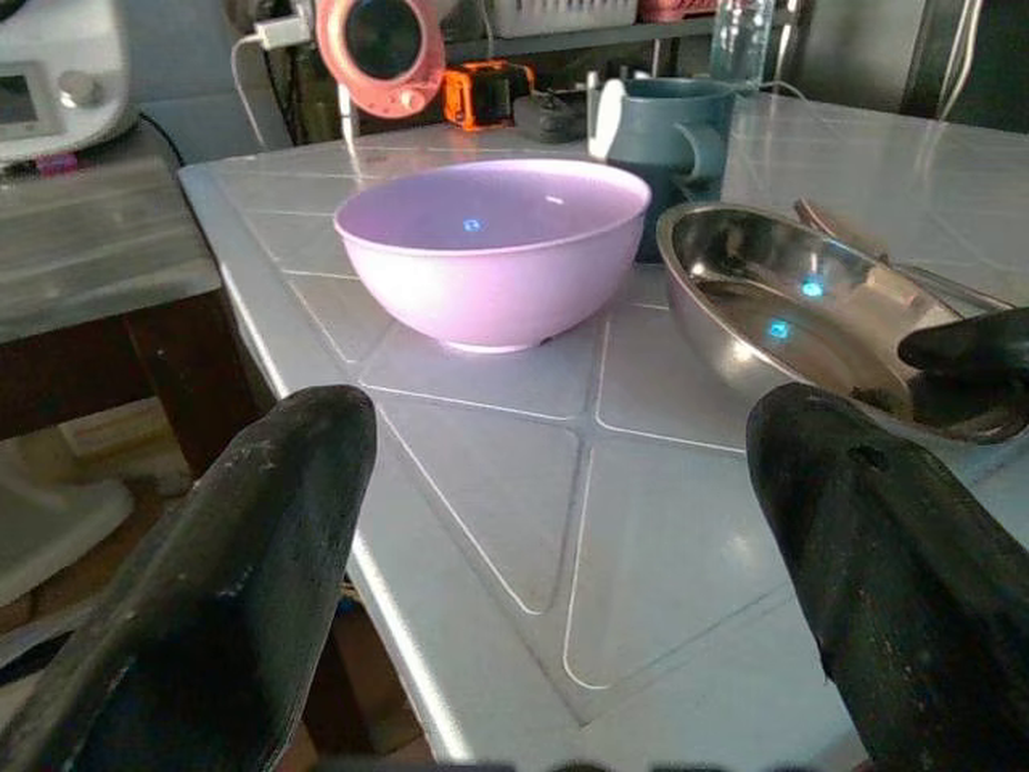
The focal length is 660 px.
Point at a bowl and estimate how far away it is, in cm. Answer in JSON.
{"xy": [491, 256], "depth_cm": 23.3}
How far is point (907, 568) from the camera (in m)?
0.06
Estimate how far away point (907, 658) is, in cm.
6.3
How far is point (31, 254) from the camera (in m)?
0.45
